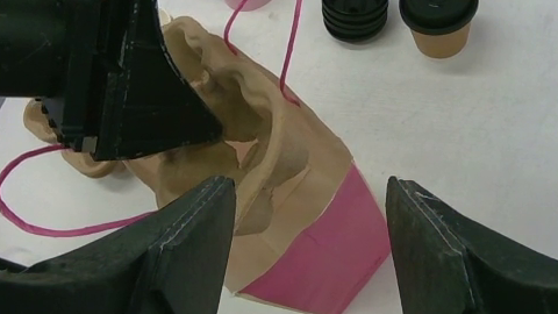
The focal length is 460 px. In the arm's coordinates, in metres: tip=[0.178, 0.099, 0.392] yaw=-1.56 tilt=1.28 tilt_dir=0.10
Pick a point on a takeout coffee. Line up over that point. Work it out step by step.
Takeout coffee: at (440, 13)
Spot straight below the gripper: (413, 255)
Offset right in the image ≈ 0.059 m
Offset up in the image ≈ 0.245 m
Image right, in the arm's axes = (cos(yaw), sin(yaw)) = (cos(-1.56), sin(-1.56)) = (0.011, -1.000)
Image up, in the arm's axes = (-sin(yaw), cos(yaw)) = (1.000, 0.011)
Move = offset right * image right + offset up * image up = 0.059 * (0.011, -1.000) + 0.245 * (1.000, 0.011) = (0.246, -0.056) m
Goal = tip + move = (0.178, 0.099) + (0.246, -0.056) = (0.424, 0.043) m
Length of the move = sqrt(0.246^2 + (-0.056)^2) = 0.252 m
Already lined up (within 0.02 m)? 0.252 >= 0.02, so no
